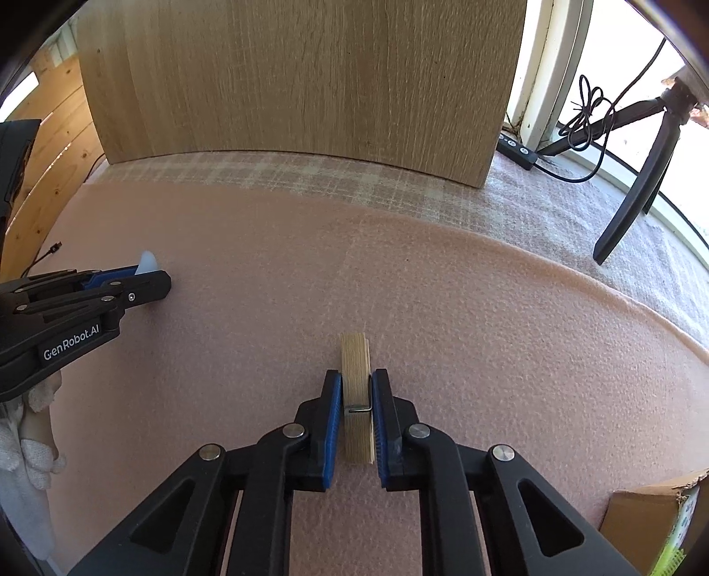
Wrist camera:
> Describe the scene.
A black gripper with blue-lined jaws holds a small wooden clothespin over a surface covered in pinkish cloth. Another gripper, with a gloved hand near it, comes in from the left. A wooden panel, a black tripod by a window and part of a cardboard box are around the edges.
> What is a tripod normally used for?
It holds a camera or other device steady.
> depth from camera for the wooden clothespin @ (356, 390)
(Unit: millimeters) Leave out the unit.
115
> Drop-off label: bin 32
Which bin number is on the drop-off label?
The label says bin 32.
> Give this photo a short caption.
Gripper holding a wooden clothespin
